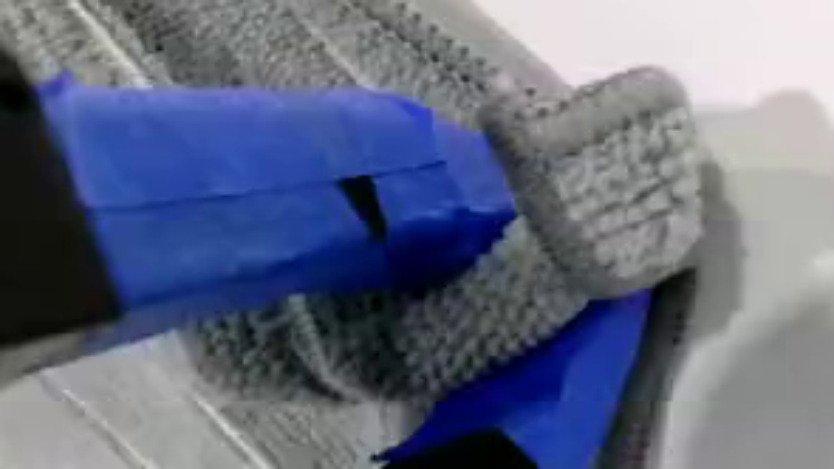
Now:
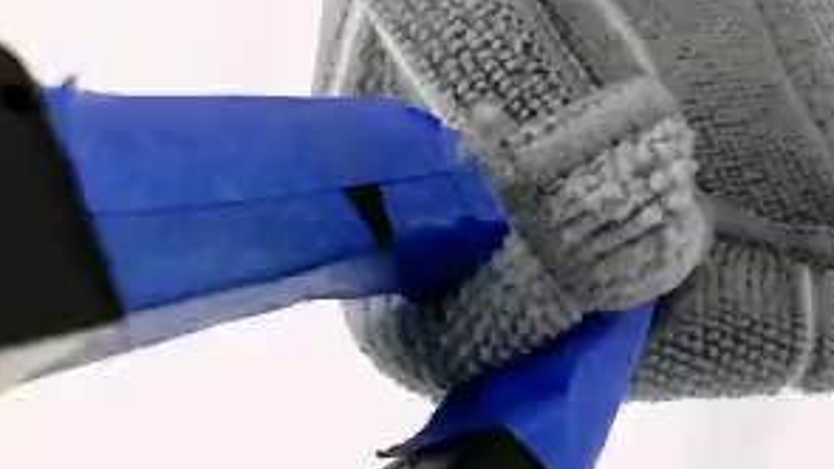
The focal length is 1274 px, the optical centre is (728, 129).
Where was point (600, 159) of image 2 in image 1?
moved
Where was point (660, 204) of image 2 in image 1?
moved
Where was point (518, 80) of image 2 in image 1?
moved
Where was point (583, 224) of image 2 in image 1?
moved
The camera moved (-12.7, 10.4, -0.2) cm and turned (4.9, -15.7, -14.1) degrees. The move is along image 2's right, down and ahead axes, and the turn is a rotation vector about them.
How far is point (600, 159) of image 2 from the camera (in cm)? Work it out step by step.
Same point in image 1: it moved, so can't triangulate
Depth ≈ 12.6 cm
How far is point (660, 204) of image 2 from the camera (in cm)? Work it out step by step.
Same point in image 1: it moved, so can't triangulate
Depth ≈ 12.8 cm
